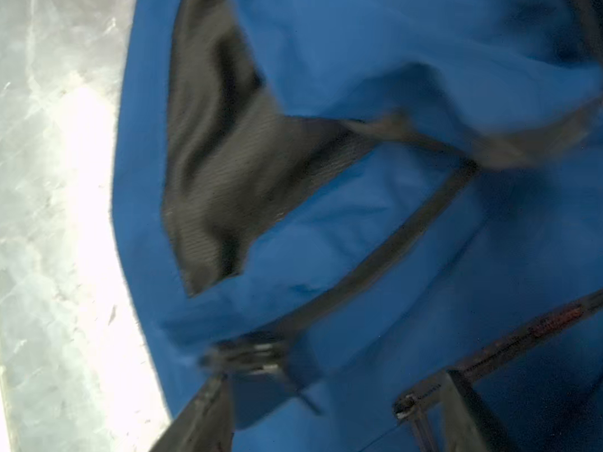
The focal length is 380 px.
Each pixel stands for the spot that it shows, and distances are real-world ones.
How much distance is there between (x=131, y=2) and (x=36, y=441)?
194 millimetres

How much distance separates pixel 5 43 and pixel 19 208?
72mm

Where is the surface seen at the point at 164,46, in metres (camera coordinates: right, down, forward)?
(-0.064, -0.080, 0.179)

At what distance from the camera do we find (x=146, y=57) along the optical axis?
0.18 metres

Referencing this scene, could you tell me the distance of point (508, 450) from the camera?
69mm

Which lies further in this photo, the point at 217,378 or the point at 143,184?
the point at 143,184

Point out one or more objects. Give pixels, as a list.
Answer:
- blurred zipper slider (252,357)

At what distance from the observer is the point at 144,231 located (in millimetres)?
181

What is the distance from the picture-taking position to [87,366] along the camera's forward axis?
18.9 cm

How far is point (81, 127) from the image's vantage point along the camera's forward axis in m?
0.19

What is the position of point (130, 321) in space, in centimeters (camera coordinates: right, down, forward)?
(-7.9, 4.1, 18.9)

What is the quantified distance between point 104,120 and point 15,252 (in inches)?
2.66

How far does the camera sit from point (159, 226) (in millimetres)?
178

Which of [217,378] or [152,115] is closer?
[217,378]

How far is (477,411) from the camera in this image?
0.08 metres

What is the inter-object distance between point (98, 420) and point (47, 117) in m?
0.13

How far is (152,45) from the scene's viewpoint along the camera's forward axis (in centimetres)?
18.1
